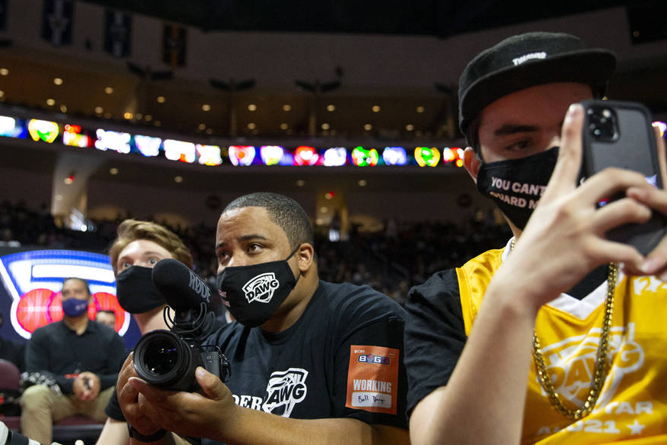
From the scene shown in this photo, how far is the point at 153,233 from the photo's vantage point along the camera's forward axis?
2.46 meters

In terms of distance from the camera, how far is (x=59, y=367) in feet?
13.9

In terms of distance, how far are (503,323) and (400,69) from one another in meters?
23.0

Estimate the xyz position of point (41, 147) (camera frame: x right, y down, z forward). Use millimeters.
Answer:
(-8884, -2284, 18717)

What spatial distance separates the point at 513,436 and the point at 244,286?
0.92 metres

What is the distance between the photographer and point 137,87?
2163cm

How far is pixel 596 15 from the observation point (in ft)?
72.3

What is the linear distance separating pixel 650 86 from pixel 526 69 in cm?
2415

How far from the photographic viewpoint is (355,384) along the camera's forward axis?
1.41 metres

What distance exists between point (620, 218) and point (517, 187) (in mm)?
339

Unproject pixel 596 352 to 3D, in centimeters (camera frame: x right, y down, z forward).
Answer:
(41, 20, 98)

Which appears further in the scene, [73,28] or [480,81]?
[73,28]

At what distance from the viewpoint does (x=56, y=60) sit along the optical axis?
781 inches

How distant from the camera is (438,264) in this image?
60.8ft

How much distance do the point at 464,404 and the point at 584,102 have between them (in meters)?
0.41

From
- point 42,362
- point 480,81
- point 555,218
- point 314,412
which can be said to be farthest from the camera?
point 42,362

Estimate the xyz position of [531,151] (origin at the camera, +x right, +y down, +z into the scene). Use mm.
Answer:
(324, -115, 1038)

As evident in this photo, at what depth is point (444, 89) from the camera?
72.8ft

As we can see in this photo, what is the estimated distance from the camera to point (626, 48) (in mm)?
21346

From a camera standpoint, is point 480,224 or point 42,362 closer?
point 42,362

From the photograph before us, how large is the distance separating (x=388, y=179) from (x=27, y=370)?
64.4ft

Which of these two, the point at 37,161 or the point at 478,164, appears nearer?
the point at 478,164

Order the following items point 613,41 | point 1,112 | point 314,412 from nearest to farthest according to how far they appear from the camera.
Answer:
point 314,412 → point 1,112 → point 613,41
